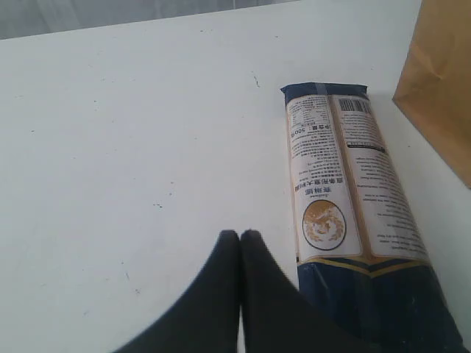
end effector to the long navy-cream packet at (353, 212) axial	12.5 cm
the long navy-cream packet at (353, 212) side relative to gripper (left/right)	right
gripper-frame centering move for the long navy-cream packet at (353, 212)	right by 8.2 cm; down by 5.2 cm
